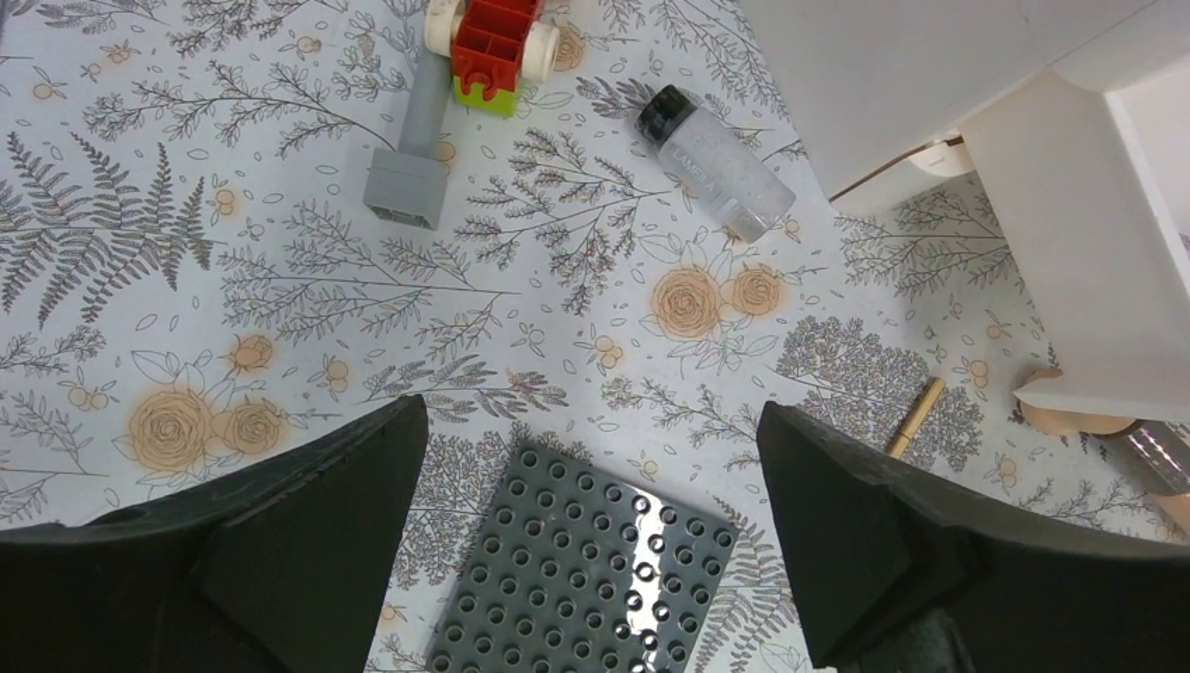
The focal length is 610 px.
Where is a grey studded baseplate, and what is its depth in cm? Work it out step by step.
Pixel: (588, 582)
Edge pixels: (473, 554), (694, 641)
Size in the image = √((694 - 473)² + (641 - 554)²) = 238 px
Actual size ≈ 12.6 cm
Distance from the camera = focal length · actual size / size in the image = 610 · 12.6 / 238 = 32.3 cm
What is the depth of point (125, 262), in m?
0.311
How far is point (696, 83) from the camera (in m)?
0.345
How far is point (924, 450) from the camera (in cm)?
34.6
